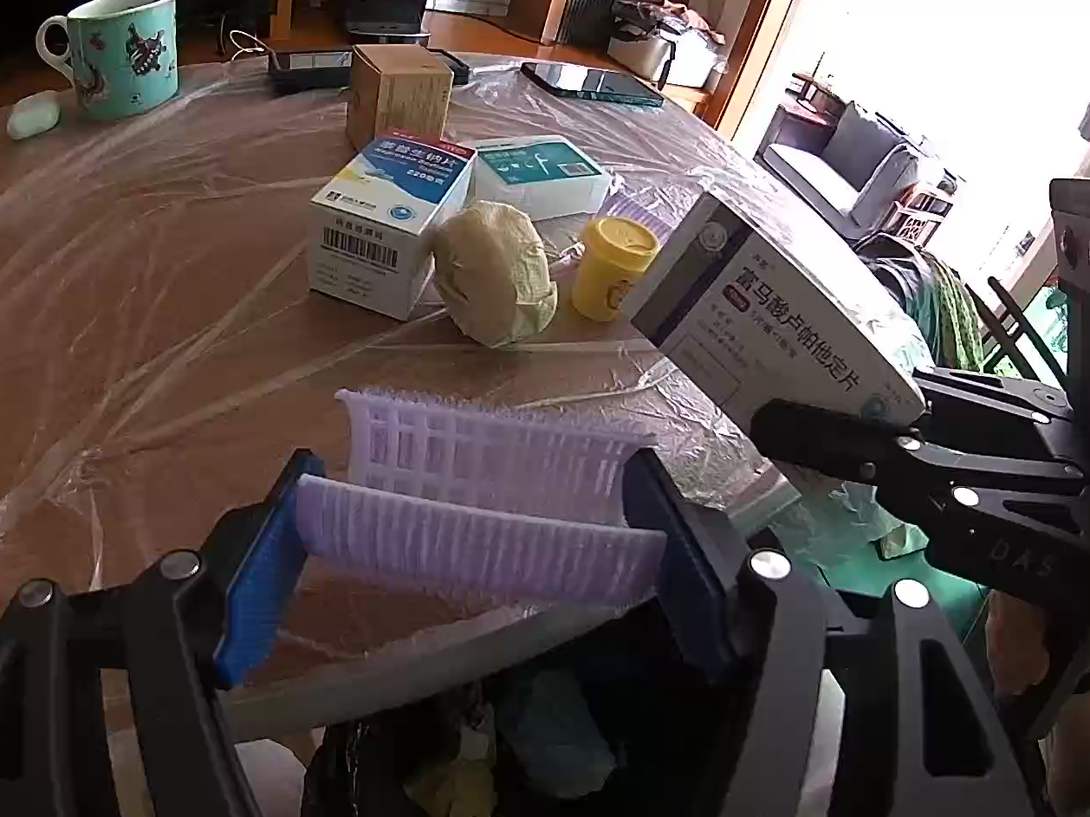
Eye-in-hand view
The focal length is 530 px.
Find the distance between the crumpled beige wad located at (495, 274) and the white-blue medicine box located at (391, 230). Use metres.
~0.040 m

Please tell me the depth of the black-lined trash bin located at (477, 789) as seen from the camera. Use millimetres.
~277 mm

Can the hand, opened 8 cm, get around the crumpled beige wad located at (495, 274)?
yes

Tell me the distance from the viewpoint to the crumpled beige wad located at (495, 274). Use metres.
~0.187 m

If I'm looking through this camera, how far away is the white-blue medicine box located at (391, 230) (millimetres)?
~187 mm

